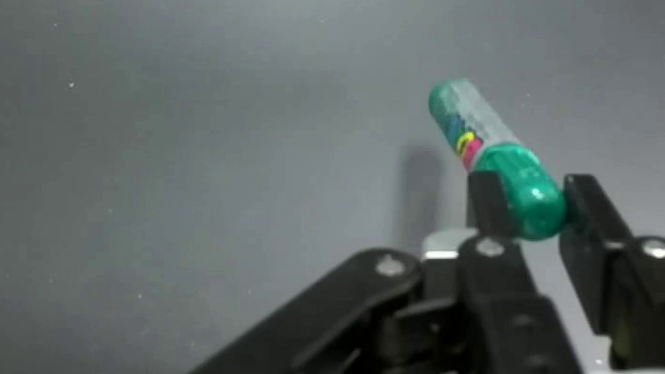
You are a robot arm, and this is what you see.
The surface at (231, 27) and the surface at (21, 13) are 9 centimetres apart.
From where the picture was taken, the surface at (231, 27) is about 32 centimetres away.
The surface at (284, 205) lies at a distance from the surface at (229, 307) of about 5 centimetres.
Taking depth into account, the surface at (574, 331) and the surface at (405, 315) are 19 centimetres apart.
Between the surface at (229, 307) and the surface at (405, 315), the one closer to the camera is the surface at (405, 315).
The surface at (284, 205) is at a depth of 30 centimetres.
